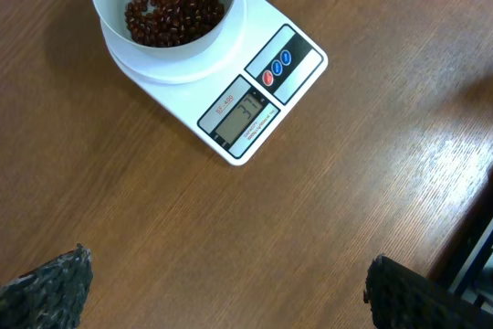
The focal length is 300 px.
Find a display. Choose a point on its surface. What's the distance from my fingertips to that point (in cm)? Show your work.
Where the fingertips would meet: at (231, 270), depth ≈ 9.5 cm
Display: at (243, 114), depth ≈ 29.7 cm
Forward = object depth - fingertip depth = 29.7 - 9.5 = 20.2 cm
Right of the fingertips ≈ 1.0 cm
Down from the fingertips ≈ -8.4 cm
Distance = √(forward² + right² + down²) = √(20.2² + 1.0² + (-8.4)²) = 21.9 cm
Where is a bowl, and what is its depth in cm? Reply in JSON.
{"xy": [110, 14], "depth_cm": 25.2}
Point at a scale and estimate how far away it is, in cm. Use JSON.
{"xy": [230, 90], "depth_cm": 29.6}
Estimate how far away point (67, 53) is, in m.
0.322
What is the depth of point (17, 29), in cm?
32.4
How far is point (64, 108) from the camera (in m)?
0.314
